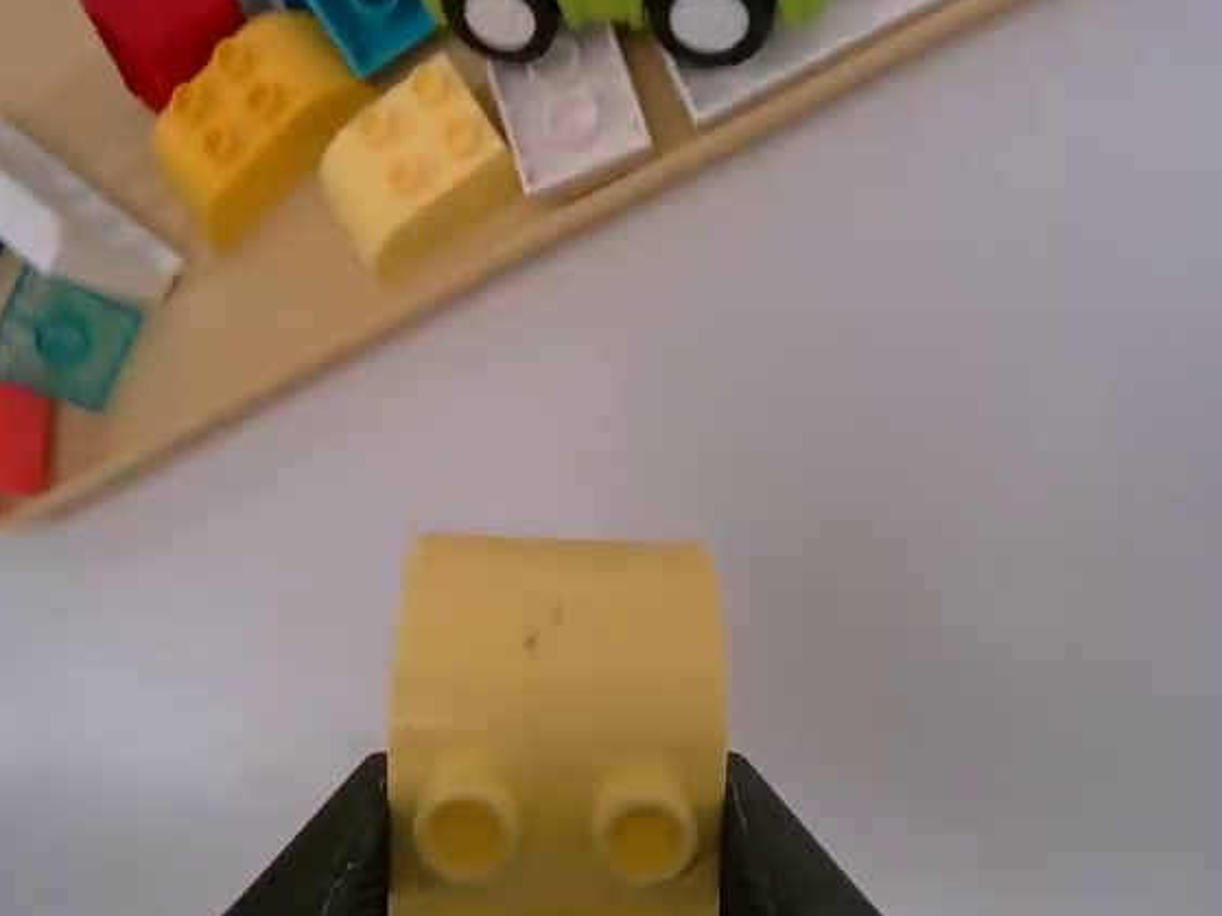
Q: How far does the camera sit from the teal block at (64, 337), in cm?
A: ~24.0 centimeters.
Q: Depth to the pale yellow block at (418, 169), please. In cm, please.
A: ~20.2 centimeters.
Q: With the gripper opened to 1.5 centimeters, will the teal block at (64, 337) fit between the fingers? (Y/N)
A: N.
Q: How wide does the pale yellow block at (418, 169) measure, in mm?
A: ~44 millimeters.
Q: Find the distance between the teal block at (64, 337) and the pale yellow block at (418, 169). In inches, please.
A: ~4.6 inches.
